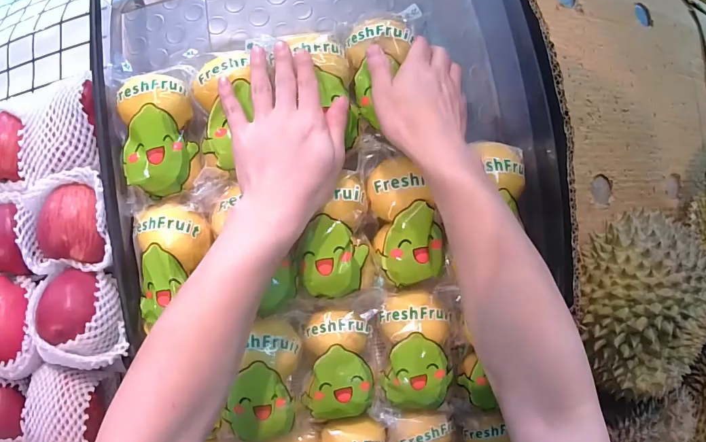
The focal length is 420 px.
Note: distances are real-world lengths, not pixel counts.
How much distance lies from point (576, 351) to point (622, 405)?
0.679 feet

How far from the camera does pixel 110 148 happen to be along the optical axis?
1.090 ft

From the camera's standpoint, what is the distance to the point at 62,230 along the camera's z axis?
303 mm

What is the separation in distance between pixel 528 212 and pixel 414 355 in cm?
17.5

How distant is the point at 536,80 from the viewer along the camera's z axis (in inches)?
13.39

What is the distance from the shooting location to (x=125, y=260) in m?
0.338

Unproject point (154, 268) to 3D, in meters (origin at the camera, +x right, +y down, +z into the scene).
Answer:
(-0.174, 0.039, 0.338)

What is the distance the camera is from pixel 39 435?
26.0cm

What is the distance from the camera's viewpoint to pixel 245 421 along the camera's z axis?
34.9 cm

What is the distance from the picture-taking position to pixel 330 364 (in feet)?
1.231

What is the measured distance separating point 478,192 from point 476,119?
17.6cm

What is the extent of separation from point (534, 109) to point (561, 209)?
9.3 centimetres

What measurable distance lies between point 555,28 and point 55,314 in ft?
2.033

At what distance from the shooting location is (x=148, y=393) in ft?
0.709

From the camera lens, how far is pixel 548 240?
1.187 feet

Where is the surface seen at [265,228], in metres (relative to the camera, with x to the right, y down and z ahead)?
(-0.063, 0.005, 0.300)

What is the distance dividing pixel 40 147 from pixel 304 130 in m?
0.247

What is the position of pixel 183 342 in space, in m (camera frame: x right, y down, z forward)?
(-0.106, 0.076, 0.241)
